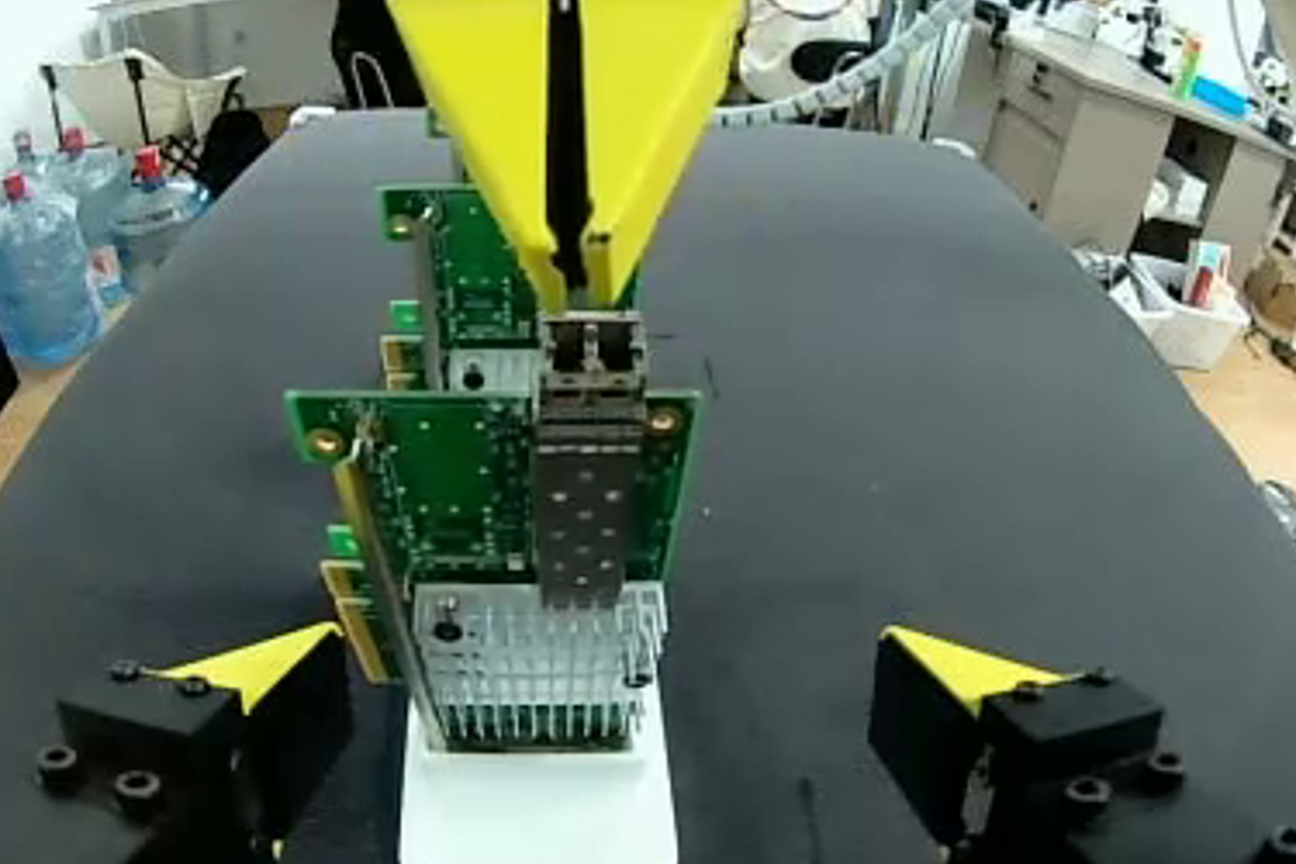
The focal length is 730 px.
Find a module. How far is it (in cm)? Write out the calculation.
Location: (509, 468)
Opposite edges: (298, 443), (678, 499)
Size in the image = √((678 − 298)² + (499 − 443)²) = 384 px
Actual size ≈ 6.4 cm
Depth = focal length × actual size ÷ size in the image = 730 × 6.4 ÷ 384 = 12.2 cm
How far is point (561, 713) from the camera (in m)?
0.159
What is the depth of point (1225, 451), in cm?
33.4
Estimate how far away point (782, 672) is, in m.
0.232
